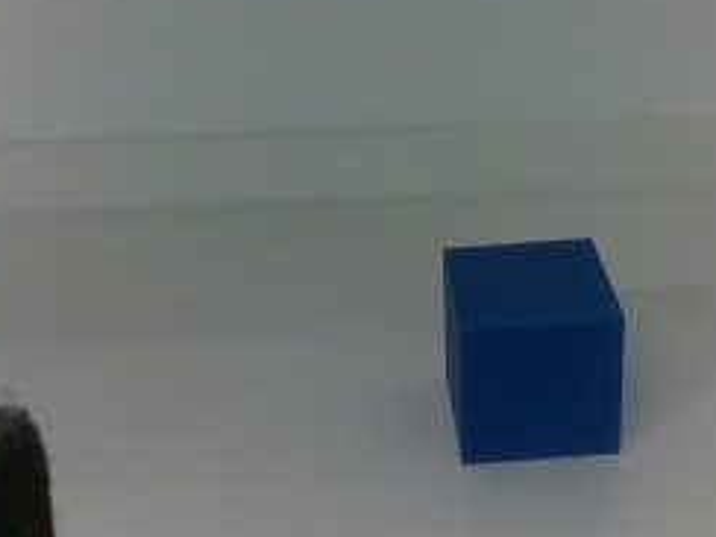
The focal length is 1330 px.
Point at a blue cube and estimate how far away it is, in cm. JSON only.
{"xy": [538, 350], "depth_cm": 39.5}
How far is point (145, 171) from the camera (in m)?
0.627
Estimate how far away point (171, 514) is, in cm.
40.3
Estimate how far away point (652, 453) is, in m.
0.428
